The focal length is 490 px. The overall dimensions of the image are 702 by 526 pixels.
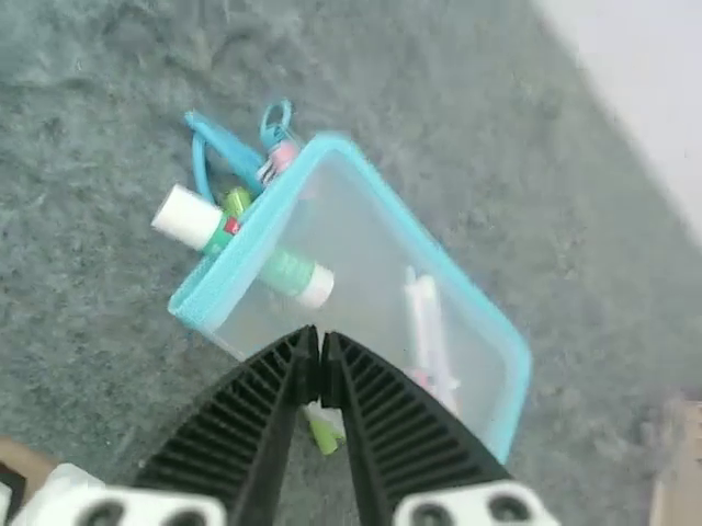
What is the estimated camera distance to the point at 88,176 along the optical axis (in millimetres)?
209

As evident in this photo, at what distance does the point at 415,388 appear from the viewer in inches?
4.25

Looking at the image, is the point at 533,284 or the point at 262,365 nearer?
the point at 262,365

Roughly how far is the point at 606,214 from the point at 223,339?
0.35 m

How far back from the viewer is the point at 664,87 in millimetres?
443

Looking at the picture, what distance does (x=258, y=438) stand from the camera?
0.09 meters

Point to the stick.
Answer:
(221,236)

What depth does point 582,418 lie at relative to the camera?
360 mm

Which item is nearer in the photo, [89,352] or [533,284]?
[89,352]

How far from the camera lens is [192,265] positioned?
0.23m

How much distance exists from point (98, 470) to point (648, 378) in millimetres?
409

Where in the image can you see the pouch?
(361,273)

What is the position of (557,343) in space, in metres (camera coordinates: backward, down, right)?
(-0.361, 0.058, 0.142)

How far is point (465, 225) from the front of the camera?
0.33 metres

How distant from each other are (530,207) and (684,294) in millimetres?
223

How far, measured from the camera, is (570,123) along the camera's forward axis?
42.5 cm

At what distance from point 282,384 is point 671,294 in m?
0.47

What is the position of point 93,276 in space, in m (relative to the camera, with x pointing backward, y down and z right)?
(-0.204, 0.005, -0.110)

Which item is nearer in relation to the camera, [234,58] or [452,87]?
[234,58]
